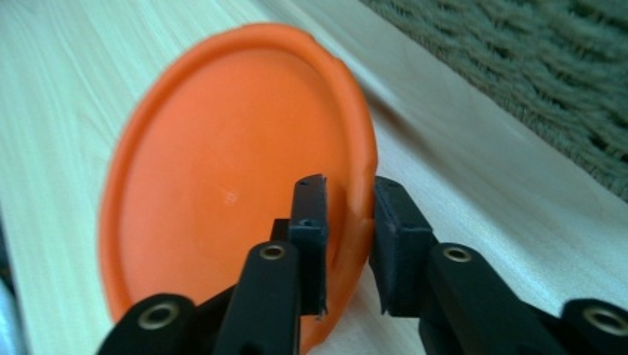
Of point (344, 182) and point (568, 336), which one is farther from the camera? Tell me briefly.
The more distant is point (344, 182).
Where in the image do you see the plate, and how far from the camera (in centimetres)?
(228, 184), 14.2cm
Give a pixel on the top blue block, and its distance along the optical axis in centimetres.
The camera can't see the top blue block from here.
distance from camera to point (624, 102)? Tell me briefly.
Roughly 9.7cm from the viewpoint.
